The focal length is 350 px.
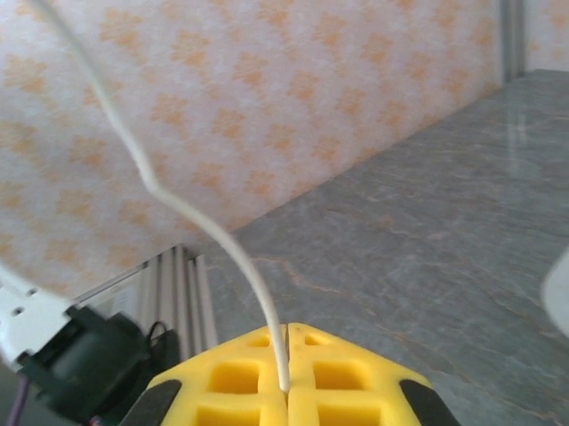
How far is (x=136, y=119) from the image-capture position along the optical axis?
53.1 centimetres

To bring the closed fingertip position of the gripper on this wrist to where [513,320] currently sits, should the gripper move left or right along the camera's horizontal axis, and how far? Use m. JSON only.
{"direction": "right", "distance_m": 0.201}

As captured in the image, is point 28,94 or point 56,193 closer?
point 28,94

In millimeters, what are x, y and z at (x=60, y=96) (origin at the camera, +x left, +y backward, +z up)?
(324, -489, 162)

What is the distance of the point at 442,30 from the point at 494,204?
36.6cm

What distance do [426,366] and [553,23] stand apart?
2.021 ft

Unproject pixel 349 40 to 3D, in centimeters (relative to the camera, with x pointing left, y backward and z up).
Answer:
(-10.2, -57.2, 28.2)

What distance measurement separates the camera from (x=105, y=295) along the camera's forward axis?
60.9 centimetres

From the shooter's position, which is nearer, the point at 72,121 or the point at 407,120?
the point at 72,121

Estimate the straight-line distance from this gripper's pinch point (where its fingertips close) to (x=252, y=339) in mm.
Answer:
16

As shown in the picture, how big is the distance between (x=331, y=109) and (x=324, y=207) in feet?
0.605

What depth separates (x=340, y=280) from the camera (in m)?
0.424

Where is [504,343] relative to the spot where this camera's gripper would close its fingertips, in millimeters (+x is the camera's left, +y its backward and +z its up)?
(-185, -202, -80)

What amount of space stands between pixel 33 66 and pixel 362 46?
49.0 cm

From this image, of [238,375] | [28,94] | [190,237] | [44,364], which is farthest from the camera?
[190,237]

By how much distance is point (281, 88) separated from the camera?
57.5 centimetres

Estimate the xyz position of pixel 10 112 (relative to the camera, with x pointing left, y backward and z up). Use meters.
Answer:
(0.387, -0.480, 0.137)

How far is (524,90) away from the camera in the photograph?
1.969 ft

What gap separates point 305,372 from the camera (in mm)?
67

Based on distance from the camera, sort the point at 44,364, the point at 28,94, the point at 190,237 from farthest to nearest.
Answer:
the point at 190,237 > the point at 28,94 > the point at 44,364

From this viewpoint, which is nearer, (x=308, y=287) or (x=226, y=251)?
(x=308, y=287)

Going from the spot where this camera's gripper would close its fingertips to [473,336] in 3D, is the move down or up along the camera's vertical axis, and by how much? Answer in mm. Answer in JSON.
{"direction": "down", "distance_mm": 79}

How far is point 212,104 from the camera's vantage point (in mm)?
554

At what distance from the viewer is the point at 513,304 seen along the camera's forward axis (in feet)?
1.043

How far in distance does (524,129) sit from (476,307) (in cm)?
33.0

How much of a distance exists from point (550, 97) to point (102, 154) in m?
0.719

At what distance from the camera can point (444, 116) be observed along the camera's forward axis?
69.3cm
